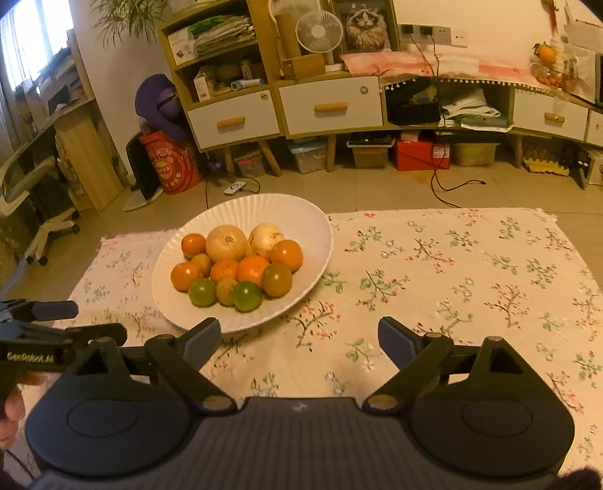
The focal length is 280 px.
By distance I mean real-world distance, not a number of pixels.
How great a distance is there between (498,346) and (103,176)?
199.1 centimetres

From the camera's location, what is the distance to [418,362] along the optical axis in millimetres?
72

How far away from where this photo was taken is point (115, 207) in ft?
4.72

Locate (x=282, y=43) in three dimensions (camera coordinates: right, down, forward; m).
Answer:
(-0.064, -0.821, 0.857)

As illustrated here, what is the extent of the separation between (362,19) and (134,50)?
1.16 meters

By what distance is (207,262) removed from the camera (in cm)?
30.6

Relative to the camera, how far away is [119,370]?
0.06 meters

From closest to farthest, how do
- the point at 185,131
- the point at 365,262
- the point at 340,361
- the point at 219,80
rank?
the point at 340,361 < the point at 365,262 < the point at 219,80 < the point at 185,131

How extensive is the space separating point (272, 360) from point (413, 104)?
3.154 ft

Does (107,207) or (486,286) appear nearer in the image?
(486,286)

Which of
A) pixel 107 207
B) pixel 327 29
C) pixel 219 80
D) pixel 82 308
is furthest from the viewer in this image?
pixel 107 207

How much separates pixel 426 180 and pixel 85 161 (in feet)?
6.07

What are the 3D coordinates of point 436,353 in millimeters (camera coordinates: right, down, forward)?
(43, 31, 77)

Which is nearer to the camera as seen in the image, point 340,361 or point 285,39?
point 340,361

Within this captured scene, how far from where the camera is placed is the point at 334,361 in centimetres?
22.3

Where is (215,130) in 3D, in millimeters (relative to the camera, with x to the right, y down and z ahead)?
(-343, -511, 1023)

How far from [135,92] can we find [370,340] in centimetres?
167.5

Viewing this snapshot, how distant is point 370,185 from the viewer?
101.1 cm

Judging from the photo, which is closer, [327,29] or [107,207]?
[327,29]

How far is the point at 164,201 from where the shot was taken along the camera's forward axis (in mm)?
1287

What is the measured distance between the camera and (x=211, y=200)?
3.789 feet

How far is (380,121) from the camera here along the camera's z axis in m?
0.92

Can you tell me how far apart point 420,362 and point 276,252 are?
210 millimetres
